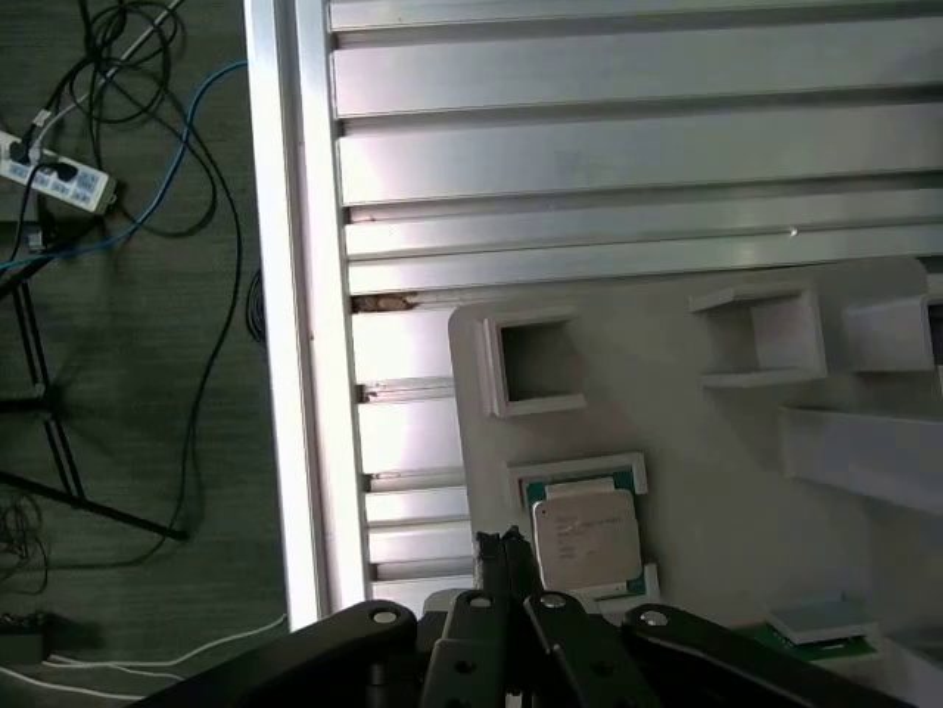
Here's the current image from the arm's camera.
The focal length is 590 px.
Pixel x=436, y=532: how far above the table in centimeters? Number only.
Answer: 0.0
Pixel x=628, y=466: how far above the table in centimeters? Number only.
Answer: 1.8
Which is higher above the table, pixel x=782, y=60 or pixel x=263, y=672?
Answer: pixel x=263, y=672
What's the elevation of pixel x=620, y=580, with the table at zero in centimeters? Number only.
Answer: 2.1
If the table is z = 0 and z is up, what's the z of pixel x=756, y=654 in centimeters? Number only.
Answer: 16.7
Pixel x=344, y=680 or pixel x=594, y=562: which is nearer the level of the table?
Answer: pixel x=594, y=562
